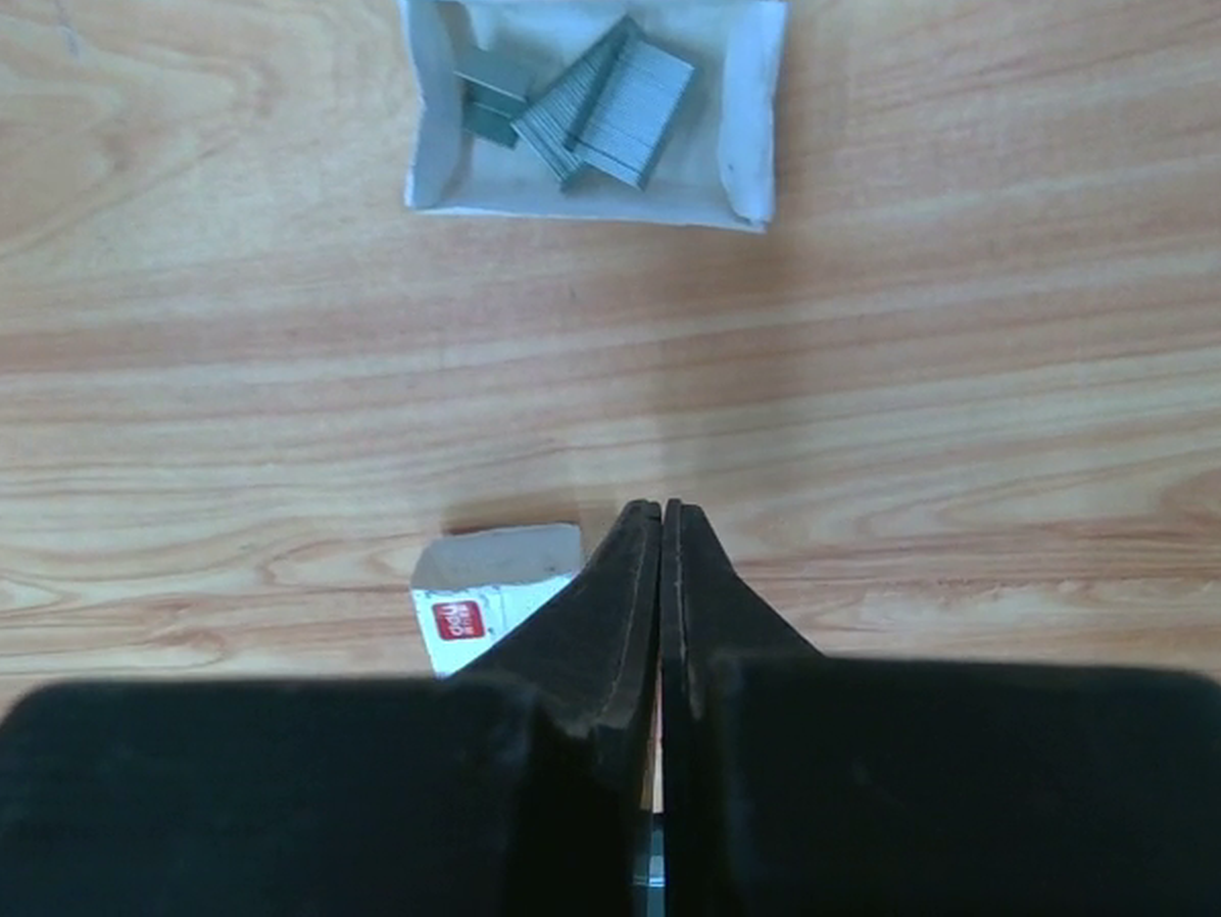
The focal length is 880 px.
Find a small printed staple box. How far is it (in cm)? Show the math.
Position in the image: (486, 595)
Opposite edges: (418, 626), (555, 523)
Apparent size = sqrt((555 - 418)^2 + (626 - 523)^2) = 171 px
True size: about 3.1 cm
Depth = focal length * true size / apparent size = 880 * 3.1 / 171 = 16.0 cm
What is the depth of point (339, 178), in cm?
14.3
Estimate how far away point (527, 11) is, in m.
0.12
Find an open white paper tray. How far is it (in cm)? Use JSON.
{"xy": [746, 103], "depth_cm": 12.1}
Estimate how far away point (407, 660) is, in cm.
18.8
